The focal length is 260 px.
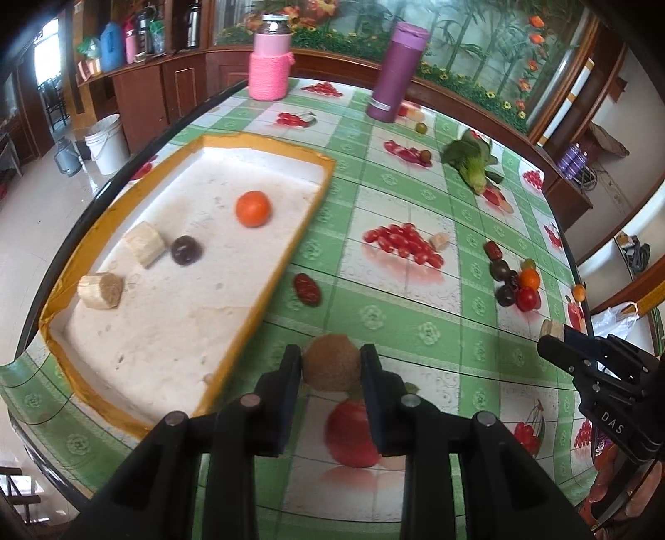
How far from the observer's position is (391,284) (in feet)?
0.78

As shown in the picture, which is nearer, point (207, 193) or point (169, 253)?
point (169, 253)

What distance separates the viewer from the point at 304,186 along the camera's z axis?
10.84 inches

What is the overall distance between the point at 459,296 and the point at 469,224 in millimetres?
129

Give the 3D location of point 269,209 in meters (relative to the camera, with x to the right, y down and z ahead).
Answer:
(-0.055, -0.072, 0.227)

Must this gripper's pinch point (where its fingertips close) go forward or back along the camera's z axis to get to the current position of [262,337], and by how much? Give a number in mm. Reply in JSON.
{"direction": "forward", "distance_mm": 59}

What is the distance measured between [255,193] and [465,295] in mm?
240

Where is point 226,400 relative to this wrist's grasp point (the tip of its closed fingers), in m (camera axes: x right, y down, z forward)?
(-0.074, 0.048, 0.031)

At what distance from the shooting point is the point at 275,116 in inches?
14.05

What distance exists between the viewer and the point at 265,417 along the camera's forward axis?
7.1 centimetres

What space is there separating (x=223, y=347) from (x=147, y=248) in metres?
0.11

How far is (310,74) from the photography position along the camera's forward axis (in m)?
0.90

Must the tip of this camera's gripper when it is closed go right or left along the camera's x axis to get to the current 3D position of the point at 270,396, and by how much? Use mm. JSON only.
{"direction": "left", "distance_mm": 19}

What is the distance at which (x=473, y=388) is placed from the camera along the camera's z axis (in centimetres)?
20.1

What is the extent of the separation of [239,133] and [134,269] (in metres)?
0.19

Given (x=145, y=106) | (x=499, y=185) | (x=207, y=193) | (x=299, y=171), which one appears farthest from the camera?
(x=145, y=106)

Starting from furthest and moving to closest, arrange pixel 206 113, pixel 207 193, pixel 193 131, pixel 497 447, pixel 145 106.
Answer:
pixel 145 106, pixel 206 113, pixel 193 131, pixel 207 193, pixel 497 447

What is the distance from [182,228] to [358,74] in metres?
1.16

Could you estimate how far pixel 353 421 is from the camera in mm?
172

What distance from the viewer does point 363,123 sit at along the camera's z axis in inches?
15.64

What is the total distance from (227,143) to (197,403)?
28.1cm

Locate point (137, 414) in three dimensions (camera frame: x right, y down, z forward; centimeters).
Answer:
(-13.9, 9.3, 12.9)

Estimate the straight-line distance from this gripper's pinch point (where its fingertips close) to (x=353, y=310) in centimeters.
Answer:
9.0

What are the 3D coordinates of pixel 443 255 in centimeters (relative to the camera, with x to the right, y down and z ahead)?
(13.1, -3.5, 27.0)

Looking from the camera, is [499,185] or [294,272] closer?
[294,272]

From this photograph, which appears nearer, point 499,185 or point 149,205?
point 149,205

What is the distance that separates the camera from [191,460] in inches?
2.15
